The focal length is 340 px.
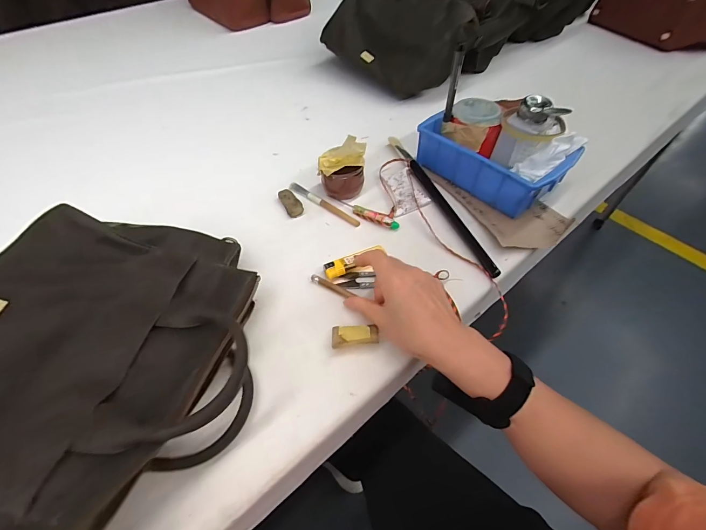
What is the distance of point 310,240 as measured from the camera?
45.4cm

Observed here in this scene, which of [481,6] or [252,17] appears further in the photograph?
[252,17]

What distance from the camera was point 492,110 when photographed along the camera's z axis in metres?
0.52

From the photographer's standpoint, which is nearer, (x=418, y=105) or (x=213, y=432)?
(x=213, y=432)

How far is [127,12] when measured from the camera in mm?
944

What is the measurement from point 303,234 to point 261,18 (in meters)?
0.77

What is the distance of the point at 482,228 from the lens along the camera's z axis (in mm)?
455

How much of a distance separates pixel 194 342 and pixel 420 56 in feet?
2.07

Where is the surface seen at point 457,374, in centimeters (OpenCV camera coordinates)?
(9.2, 9.6, 30.4)

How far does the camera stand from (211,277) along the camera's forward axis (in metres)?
0.35

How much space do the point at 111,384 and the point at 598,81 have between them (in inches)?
40.57

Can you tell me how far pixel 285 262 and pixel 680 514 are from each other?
1.314 feet

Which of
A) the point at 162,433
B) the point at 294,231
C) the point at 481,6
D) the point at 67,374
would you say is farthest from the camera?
the point at 481,6

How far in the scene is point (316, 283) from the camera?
0.41 m

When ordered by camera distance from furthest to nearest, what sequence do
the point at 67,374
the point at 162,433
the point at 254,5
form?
1. the point at 254,5
2. the point at 67,374
3. the point at 162,433

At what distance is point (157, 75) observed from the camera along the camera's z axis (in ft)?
2.51

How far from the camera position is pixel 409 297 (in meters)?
0.32

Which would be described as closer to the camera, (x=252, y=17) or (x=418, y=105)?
(x=418, y=105)

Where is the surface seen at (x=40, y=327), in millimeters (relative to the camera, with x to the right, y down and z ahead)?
(-260, 52, 287)

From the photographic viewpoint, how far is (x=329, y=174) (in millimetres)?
462

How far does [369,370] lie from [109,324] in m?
0.24

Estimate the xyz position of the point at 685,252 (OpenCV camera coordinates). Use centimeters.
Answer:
(136.8, -5.2, 141.8)

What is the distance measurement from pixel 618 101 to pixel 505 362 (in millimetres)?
731
